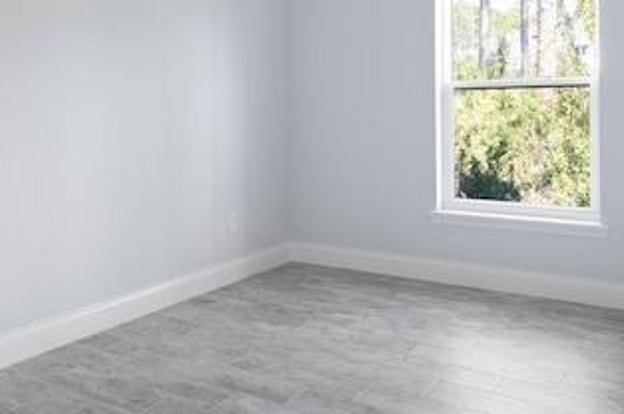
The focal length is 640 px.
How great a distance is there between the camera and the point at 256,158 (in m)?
4.27

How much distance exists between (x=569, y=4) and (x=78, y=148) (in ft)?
9.03

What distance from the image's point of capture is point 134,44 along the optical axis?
10.8 ft

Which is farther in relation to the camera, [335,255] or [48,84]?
[335,255]

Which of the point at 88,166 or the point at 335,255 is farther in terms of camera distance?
the point at 335,255

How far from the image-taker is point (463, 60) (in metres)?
3.92

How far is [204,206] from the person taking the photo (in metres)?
3.88

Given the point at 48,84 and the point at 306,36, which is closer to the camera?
the point at 48,84

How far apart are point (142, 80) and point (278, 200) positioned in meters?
1.46

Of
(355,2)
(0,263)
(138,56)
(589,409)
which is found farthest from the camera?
(355,2)

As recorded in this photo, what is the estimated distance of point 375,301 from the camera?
3.68 m

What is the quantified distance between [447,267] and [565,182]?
870 mm

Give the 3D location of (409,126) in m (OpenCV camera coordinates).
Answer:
(0.63, -0.52, 4.04)

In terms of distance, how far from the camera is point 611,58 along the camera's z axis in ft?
10.9

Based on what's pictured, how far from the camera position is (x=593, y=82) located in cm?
346

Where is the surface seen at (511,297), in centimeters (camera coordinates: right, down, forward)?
(112, 50, 369)

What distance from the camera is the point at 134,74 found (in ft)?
10.9

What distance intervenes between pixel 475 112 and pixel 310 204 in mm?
1329

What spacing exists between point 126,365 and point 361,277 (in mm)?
1752

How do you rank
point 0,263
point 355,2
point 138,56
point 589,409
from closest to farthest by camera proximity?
point 589,409
point 0,263
point 138,56
point 355,2

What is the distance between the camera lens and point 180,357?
2918 mm

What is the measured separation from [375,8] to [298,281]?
6.00 feet

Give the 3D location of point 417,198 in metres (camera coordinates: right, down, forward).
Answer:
(0.67, -0.07, 4.08)
